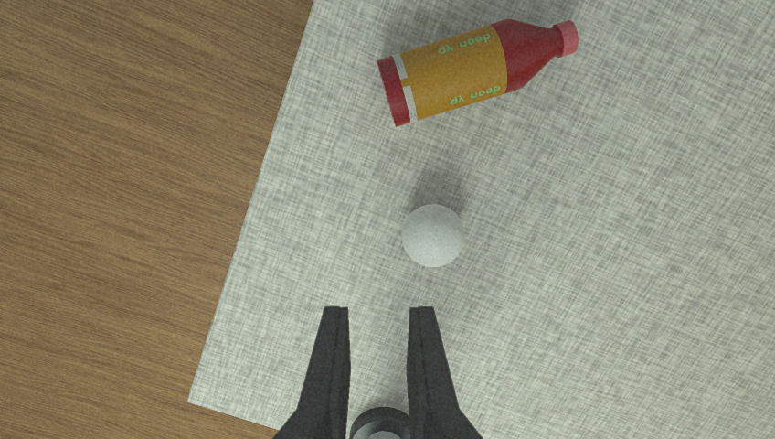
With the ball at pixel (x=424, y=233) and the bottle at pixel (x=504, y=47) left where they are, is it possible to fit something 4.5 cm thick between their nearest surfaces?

yes

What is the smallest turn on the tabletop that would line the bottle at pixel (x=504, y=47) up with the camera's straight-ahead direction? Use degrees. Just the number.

77

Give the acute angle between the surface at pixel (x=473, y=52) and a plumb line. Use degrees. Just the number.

69

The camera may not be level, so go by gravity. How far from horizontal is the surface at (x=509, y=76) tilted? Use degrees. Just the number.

33

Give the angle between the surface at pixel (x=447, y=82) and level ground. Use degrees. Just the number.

12

